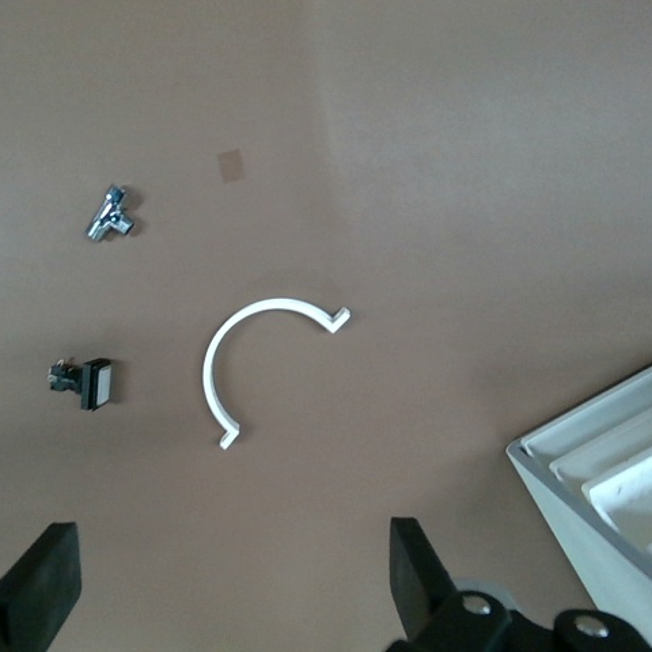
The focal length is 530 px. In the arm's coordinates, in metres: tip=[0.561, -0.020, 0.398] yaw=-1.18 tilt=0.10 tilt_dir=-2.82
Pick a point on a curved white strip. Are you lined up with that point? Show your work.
Curved white strip: at (334, 322)
Where the gripper would land: (263, 317)
Gap right in the picture ~ 0.074 m
Gap up in the picture ~ -0.004 m
Picture right, in the arm's axes = (cos(yaw), sin(yaw)) = (cos(-1.18), sin(-1.18)) = (0.381, -0.925)
Picture up, in the arm's axes = (-sin(yaw), cos(yaw)) = (0.925, 0.381)
Move = gap right * picture right + gap up * picture up = 0.074 * (0.381, -0.925) + (-0.004) * (0.925, 0.381) = (0.024, -0.070) m
Target = tip + move = (0.561, -0.020) + (0.024, -0.070) = (0.585, -0.090) m
Length of the move = sqrt(0.024**2 + (-0.070)**2) = 0.074 m
Lined up (within 0.02 m)? 0.074 >= 0.02, so no
